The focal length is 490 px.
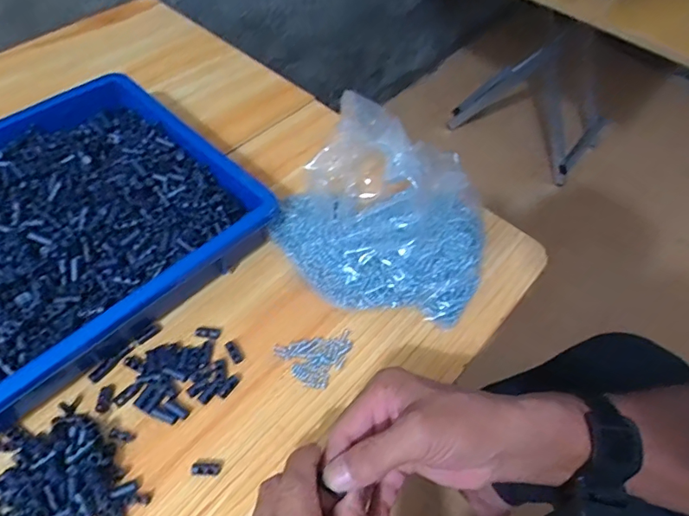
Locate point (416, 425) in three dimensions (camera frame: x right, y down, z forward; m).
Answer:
(0.041, 0.096, 0.281)

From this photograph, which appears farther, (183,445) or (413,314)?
(413,314)

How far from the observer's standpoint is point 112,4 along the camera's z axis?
0.67 meters

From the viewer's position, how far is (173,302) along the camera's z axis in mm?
411

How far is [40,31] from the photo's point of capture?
2.030 ft

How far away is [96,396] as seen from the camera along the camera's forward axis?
364 mm

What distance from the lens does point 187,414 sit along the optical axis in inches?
14.27

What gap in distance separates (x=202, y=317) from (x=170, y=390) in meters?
0.07

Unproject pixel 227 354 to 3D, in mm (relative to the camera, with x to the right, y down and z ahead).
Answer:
(-93, 77, 389)

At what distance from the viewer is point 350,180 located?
0.46 m

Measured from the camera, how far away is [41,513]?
12.21 inches

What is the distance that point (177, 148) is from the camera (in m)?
0.46

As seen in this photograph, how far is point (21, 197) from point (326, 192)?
252mm

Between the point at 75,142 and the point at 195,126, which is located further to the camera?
the point at 195,126

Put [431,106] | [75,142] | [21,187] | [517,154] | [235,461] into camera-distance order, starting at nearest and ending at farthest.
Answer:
[235,461] → [21,187] → [75,142] → [517,154] → [431,106]

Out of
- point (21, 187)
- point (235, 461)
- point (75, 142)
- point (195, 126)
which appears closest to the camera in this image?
point (235, 461)

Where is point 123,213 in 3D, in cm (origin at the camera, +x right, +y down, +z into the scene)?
(-18.2, -3.7, 40.4)

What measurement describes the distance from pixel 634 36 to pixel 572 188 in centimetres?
50.4

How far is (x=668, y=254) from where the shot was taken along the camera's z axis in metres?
1.18

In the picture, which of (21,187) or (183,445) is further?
(21,187)

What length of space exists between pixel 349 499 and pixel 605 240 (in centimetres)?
129.1

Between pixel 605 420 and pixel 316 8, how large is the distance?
0.92 meters

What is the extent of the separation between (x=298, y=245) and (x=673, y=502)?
0.34m
